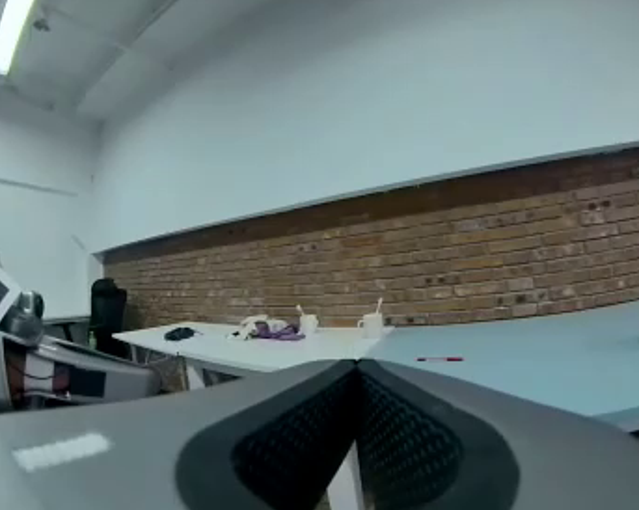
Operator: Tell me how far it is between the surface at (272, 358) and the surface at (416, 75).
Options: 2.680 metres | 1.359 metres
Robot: 1.359 metres
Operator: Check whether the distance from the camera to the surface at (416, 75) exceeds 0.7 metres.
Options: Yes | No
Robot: Yes
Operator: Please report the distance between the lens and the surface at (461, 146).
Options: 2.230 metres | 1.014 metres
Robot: 1.014 metres
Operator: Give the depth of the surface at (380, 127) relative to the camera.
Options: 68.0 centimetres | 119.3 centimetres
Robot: 119.3 centimetres
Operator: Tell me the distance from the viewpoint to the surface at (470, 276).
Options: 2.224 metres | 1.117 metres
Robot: 1.117 metres
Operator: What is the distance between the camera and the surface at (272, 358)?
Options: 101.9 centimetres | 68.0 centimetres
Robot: 101.9 centimetres
